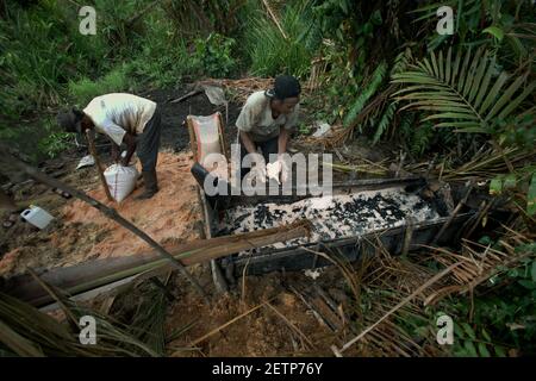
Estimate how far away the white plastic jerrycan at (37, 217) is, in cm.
361.9
